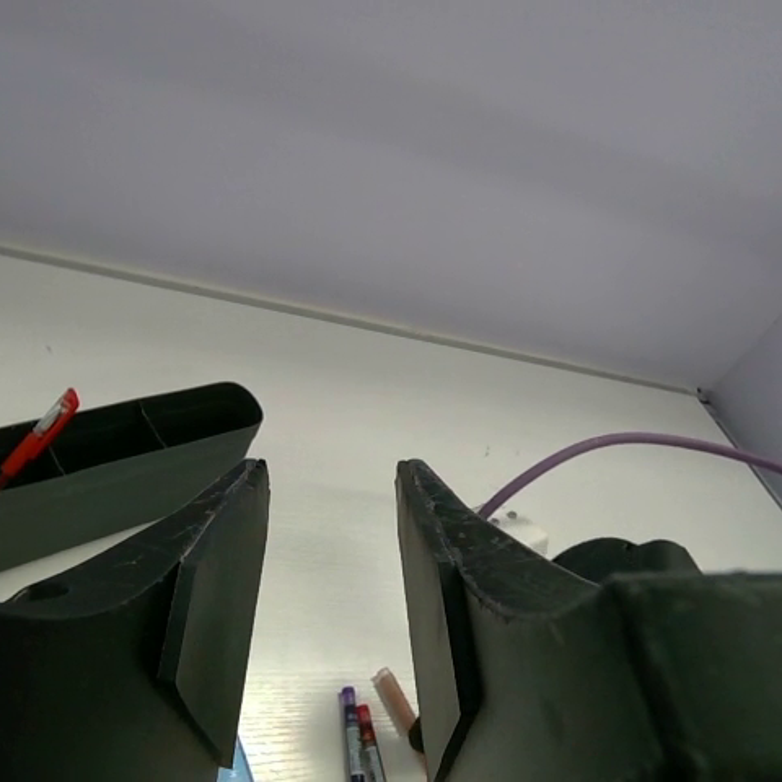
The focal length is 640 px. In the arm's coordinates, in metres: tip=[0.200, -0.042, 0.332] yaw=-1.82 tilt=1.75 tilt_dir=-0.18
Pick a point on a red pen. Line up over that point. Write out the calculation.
Red pen: pixel (44, 432)
Spot straight below the gripper: below the picture
Error right in the picture ≈ -0.125 m
Error up in the picture ≈ 0.189 m
Picture right, in the arm's axes = (cos(yaw), sin(yaw)) = (cos(-1.82), sin(-1.82)) = (-0.247, -0.969)
Picture up, in the arm's axes = (-sin(yaw), cos(yaw)) = (0.969, -0.247)
Move = error right × picture right + error up × picture up = -0.125 × (-0.247, -0.969) + 0.189 × (0.969, -0.247) = (0.214, 0.074) m
New position = tip + move = (0.200, -0.042) + (0.214, 0.074) = (0.414, 0.032) m
Distance to move = √(0.214² + 0.074²) = 0.226 m
Already lined up (within 0.02 m)? 0.226 ≥ 0.02, so no
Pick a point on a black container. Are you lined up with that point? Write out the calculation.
Black container: pixel (134, 460)
Spot straight below the gripper: below the picture
Error right in the picture ≈ -0.069 m
Error up in the picture ≈ 0.190 m
Picture right, in the arm's axes = (cos(yaw), sin(yaw)) = (cos(-1.82), sin(-1.82)) = (-0.247, -0.969)
Picture up, in the arm's axes = (-sin(yaw), cos(yaw)) = (0.969, -0.247)
Move = error right × picture right + error up × picture up = -0.069 × (-0.247, -0.969) + 0.190 × (0.969, -0.247) = (0.201, 0.020) m
New position = tip + move = (0.200, -0.042) + (0.201, 0.020) = (0.401, -0.022) m
Distance to move = √(0.201² + 0.020²) = 0.202 m
Lined up (within 0.02 m)? 0.202 ≥ 0.02, so no
